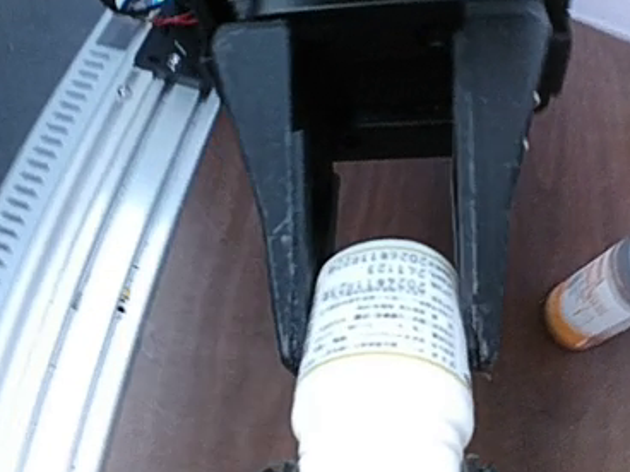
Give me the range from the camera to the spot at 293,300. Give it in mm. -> 118 millimetres, roughly.
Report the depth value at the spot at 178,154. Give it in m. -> It's 0.409 metres away.
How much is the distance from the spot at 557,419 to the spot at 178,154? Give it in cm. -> approx 32.8 centimetres
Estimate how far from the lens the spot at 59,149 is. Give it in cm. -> 39.2 centimetres, roughly.
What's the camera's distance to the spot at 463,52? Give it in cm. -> It's roughly 11.7 centimetres from the lens.
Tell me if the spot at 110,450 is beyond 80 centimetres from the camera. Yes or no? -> no
